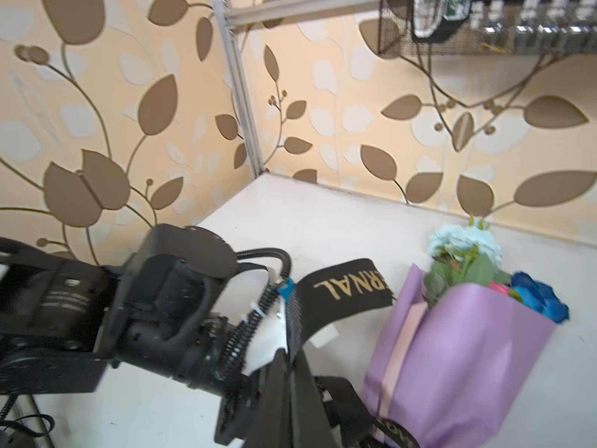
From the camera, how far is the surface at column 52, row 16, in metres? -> About 0.416 metres.
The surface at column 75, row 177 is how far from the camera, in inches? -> The camera is 19.6 inches from the surface at column 75, row 177.
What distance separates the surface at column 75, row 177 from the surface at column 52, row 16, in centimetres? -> Best guess: 26.4 centimetres.
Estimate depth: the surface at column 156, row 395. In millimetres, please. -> 375 millimetres, roughly.
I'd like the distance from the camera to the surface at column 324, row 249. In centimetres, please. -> It's 56.0 centimetres away.
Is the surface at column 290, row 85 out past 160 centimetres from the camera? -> no
